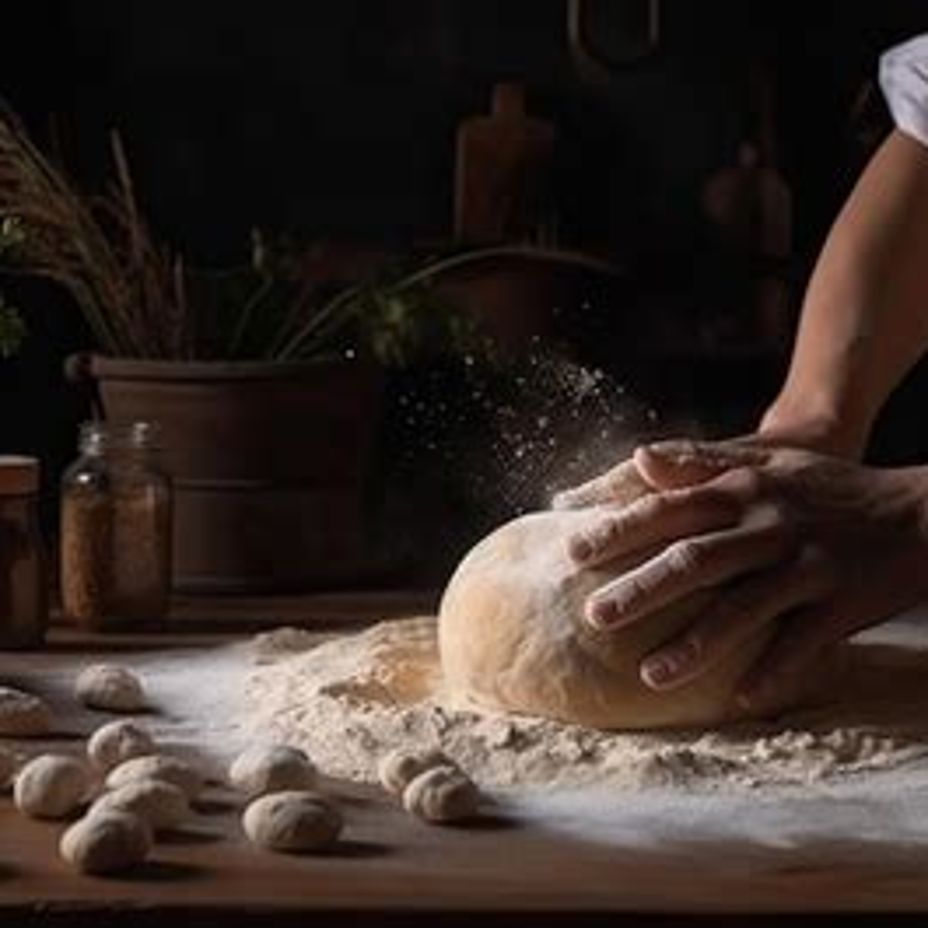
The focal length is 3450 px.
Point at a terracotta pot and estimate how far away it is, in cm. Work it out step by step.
Pixel: (257, 464)
Edge pixels: (78, 358), (362, 551)
Size in pixels = √((362 − 78)² + (551 − 358)²) = 343 px
Physical size ≈ 20.8 cm
Distance = focal length × physical size ÷ size in pixels = 3450 × 20.8 ÷ 343 = 209.2 cm
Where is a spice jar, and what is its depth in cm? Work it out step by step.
Pixel: (117, 530)
Edge pixels: (110, 628), (117, 425)
Size in pixels = √((117 − 110)² + (628 − 425)²) = 203 px
Physical size ≈ 11.6 cm
Distance = focal length × physical size ÷ size in pixels = 3450 × 11.6 ÷ 203 = 197.1 cm
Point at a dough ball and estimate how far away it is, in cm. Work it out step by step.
Pixel: (558, 646)
Edge pixels: (446, 590), (740, 709)
Size in pixels = √((740 − 446)² + (709 − 590)²) = 317 px
Physical size ≈ 15.8 cm
Distance = focal length × physical size ÷ size in pixels = 3450 × 15.8 ÷ 317 = 172.0 cm
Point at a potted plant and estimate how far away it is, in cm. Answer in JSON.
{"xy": [222, 358], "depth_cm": 215.8}
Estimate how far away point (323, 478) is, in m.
2.112
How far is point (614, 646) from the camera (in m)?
1.696
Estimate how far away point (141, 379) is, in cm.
208.9
